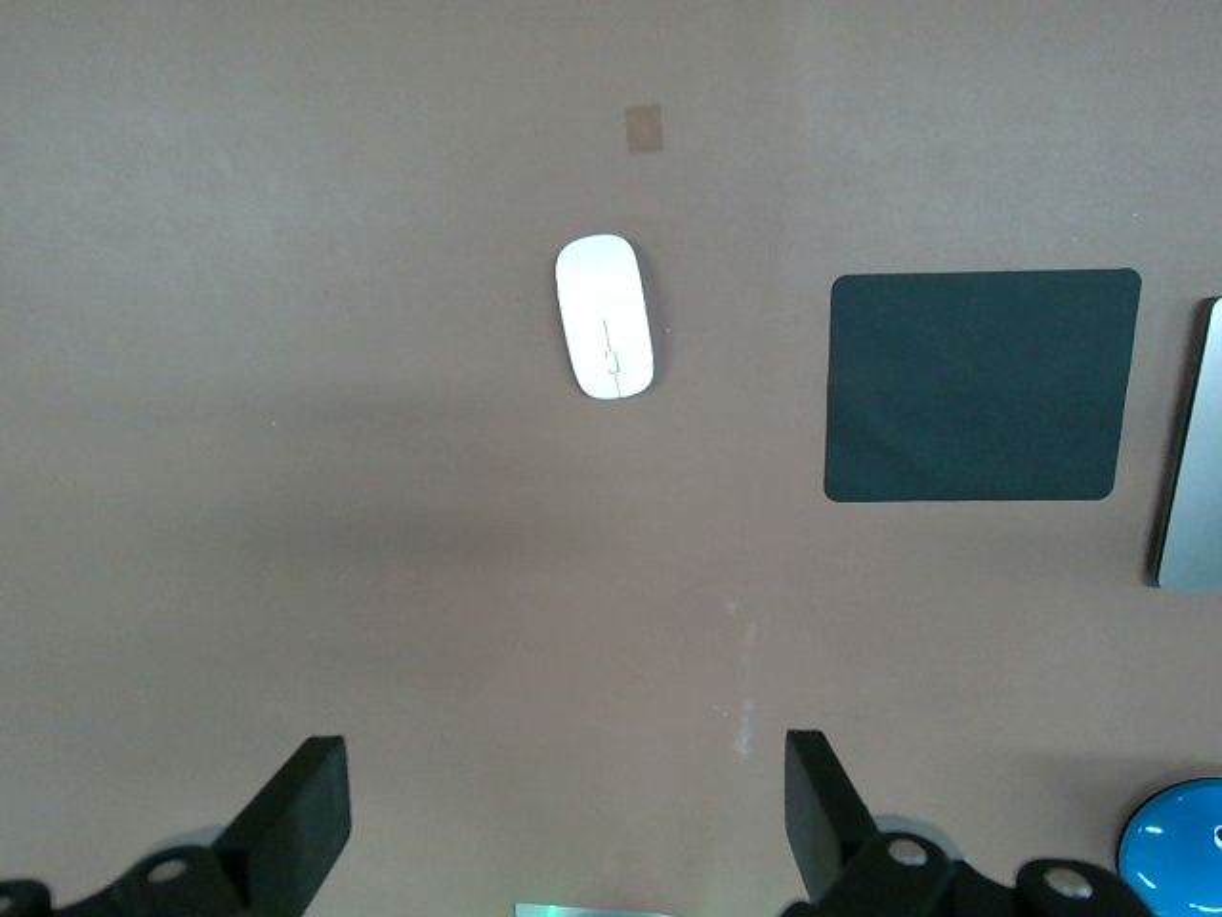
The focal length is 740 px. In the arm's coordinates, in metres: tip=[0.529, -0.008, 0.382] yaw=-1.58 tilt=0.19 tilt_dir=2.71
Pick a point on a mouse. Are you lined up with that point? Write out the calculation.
Mouse: at (600, 291)
Going straight down, the gripper lands at: (643, 415)
Error right in the picture ≈ -0.029 m
Error up in the picture ≈ 0.088 m
Picture right, in the arm's axes = (cos(yaw), sin(yaw)) = (cos(-1.58), sin(-1.58)) = (-0.009, -1.000)
Picture up, in the arm's axes = (-sin(yaw), cos(yaw)) = (1.000, -0.009)
Move = error right × picture right + error up × picture up = -0.029 × (-0.009, -1.000) + 0.088 × (1.000, -0.009) = (0.088, 0.028) m
Target = tip + move = (0.529, -0.008) + (0.088, 0.028) = (0.617, 0.020) m
Length of the move = √(0.088² + 0.028²) = 0.092 m
Lined up (within 0.02 m)? 0.092 ≥ 0.02, so no
